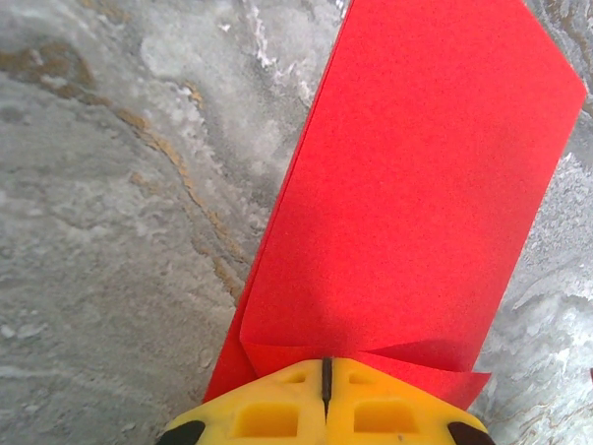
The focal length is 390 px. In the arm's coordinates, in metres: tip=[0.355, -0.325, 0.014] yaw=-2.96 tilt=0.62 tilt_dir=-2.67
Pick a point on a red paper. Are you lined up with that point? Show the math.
Red paper: pixel (444, 112)
Going straight down, the gripper lands at: (321, 378)
Error right in the picture ≈ 0.034 m
Error up in the picture ≈ 0.062 m
Picture right, in the arm's axes = (cos(yaw), sin(yaw)) = (cos(-2.96), sin(-2.96)) = (-0.984, -0.181)
Picture up, in the arm's axes = (-sin(yaw), cos(yaw)) = (0.181, -0.984)
Move = error right × picture right + error up × picture up = 0.034 × (-0.984, -0.181) + 0.062 × (0.181, -0.984) = (-0.022, -0.067) m
Target = tip + move = (0.355, -0.325) + (-0.022, -0.067) = (0.333, -0.392) m
Length of the move = √((-0.022)² + (-0.067)²) = 0.071 m
Lined up (within 0.02 m)? 0.071 ≥ 0.02, so no
